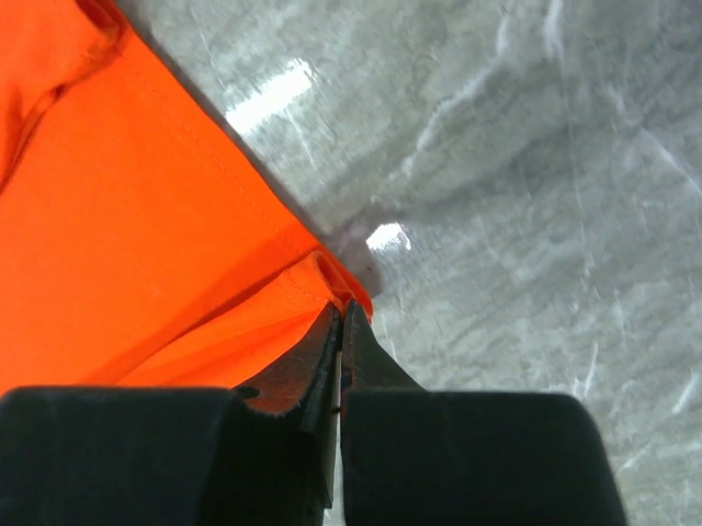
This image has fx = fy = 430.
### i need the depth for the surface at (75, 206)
Around 0.198 metres

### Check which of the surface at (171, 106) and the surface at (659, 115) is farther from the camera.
The surface at (171, 106)

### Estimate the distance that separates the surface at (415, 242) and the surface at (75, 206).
Around 0.157 metres

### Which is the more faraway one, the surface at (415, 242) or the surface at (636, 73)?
The surface at (415, 242)

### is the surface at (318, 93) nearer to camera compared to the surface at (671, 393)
Yep

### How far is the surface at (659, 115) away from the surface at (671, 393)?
Around 0.132 metres

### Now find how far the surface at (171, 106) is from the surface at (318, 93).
Around 0.060 metres

